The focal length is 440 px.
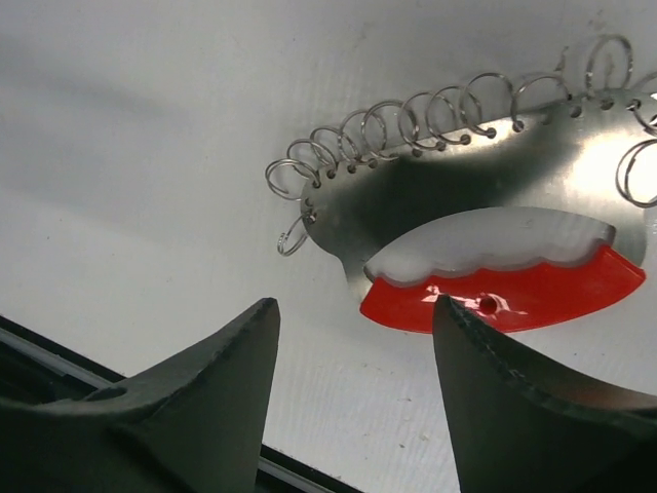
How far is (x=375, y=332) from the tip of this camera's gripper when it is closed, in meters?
0.07

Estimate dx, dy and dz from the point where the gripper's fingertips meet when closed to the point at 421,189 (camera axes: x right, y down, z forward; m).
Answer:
(0.031, -0.043, 0.038)

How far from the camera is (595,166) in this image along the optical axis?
159 millimetres

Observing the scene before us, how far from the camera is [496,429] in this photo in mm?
79

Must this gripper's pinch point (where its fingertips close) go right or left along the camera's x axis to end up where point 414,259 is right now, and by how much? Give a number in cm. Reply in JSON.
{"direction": "right", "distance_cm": 3.0}

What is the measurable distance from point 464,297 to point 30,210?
264 mm

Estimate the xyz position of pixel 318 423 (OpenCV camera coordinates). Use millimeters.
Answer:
(-5, 98, 246)

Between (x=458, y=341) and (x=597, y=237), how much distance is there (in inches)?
3.89

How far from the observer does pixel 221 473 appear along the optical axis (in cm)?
8.6

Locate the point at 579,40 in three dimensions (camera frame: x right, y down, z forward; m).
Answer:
(0.091, -0.074, 0.153)

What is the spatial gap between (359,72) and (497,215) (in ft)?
0.27

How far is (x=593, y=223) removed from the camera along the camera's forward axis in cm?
16.7

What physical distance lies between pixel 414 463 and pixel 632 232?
15.5cm

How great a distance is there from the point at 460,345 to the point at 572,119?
0.11 metres

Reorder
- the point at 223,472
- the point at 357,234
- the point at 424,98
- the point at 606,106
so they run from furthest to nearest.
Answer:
the point at 357,234, the point at 424,98, the point at 606,106, the point at 223,472

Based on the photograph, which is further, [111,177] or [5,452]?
[111,177]

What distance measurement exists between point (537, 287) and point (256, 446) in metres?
0.13

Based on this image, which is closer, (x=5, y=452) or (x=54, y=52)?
(x=5, y=452)

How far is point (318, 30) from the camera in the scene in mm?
188

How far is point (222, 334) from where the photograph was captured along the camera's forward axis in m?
0.11

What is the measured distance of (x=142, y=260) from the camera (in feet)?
0.86

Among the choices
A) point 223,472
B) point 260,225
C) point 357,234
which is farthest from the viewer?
point 260,225

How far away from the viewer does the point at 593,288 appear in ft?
0.55

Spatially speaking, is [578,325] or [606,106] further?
[578,325]

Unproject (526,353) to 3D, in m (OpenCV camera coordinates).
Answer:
(0.041, 0.022, 0.090)

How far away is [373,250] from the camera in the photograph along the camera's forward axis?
0.670 feet

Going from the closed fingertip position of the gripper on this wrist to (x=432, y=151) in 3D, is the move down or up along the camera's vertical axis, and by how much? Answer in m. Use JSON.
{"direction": "up", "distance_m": 0.058}
